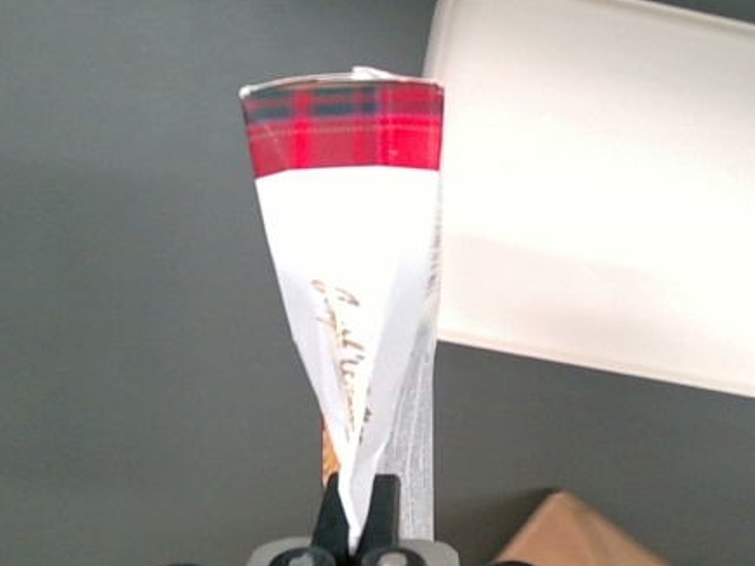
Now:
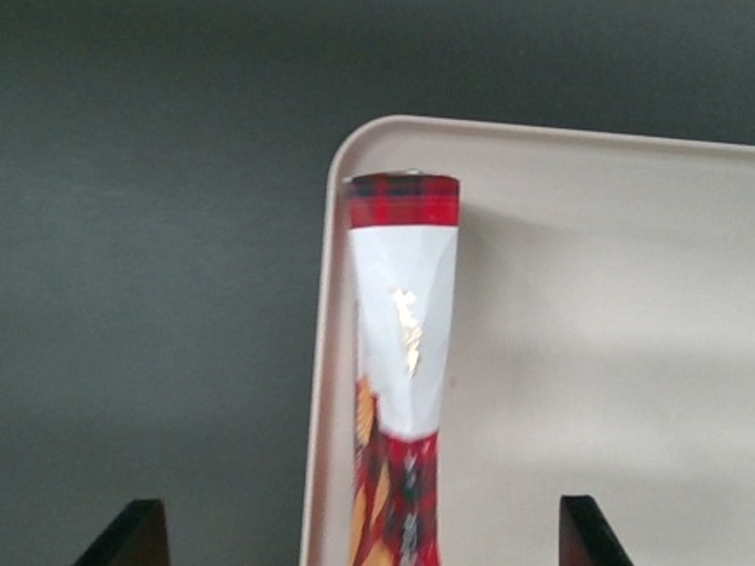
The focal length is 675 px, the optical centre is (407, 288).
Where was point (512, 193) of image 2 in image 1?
[568, 37]
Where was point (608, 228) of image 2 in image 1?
[630, 70]
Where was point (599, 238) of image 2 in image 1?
[623, 76]
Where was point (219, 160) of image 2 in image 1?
out of view
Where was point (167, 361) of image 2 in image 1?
hidden
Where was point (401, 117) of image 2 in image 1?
out of view
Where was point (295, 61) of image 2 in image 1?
out of view
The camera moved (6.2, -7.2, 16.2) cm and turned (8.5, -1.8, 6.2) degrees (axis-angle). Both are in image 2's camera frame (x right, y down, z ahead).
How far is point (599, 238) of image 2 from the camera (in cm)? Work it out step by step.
Match in image 1: (623, 76)
Lens distortion: small
Without the rotation = (623, 76) rotated by (-8.5, 1.8, -6.2) degrees = (620, 158)
Parallax in y = 158 - 238 = -80 px
Pixels from centre = 158 - 288 = -130 px
Depth = (focal length × move down - pixels from centre × move ahead) / parallax = (675 × (-7.2) - (-130) × 16.2) / (-80) = (-4860 - (-2106)) / (-80) = -2754 / (-80) = 34.4 cm
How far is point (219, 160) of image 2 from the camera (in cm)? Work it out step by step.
Match in image 1: out of view, so can't triangulate
Estimated depth ≈ 33.6 cm
